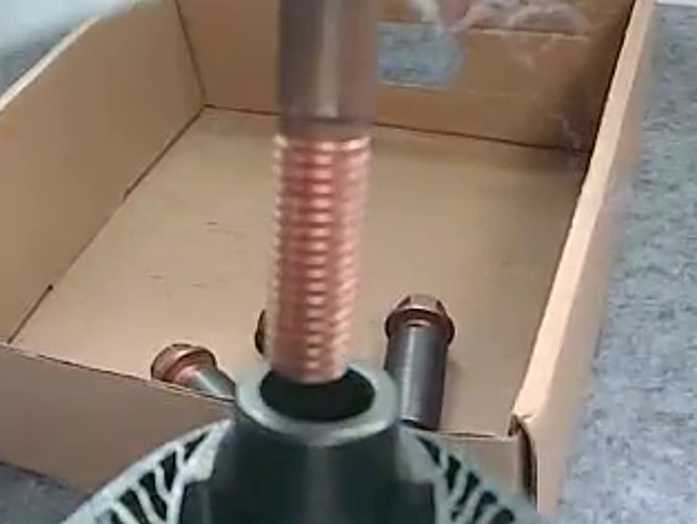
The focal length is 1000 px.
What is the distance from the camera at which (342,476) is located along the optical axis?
10.8 centimetres

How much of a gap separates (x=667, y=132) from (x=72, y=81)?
8.72 inches

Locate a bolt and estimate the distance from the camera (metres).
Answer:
(316, 254), 0.103 metres

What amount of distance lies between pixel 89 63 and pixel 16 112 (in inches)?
1.58

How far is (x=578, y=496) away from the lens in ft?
0.86

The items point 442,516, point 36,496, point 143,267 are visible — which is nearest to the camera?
point 442,516

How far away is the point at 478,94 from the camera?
0.38 metres

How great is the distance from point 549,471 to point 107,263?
189 mm

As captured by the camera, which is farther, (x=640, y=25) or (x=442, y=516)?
(x=640, y=25)

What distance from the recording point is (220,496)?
114 mm

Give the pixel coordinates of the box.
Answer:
[584,254]

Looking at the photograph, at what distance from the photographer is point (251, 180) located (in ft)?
1.28

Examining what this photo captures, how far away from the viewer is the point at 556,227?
34.8cm

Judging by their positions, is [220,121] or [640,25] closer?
[640,25]

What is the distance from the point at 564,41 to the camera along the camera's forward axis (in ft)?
1.15

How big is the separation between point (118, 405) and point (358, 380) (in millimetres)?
148

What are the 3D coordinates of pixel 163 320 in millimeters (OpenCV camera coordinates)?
(-60, 19, 334)

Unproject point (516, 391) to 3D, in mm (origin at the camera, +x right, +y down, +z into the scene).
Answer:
(50, 38, 293)

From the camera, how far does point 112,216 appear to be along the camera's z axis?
377 mm
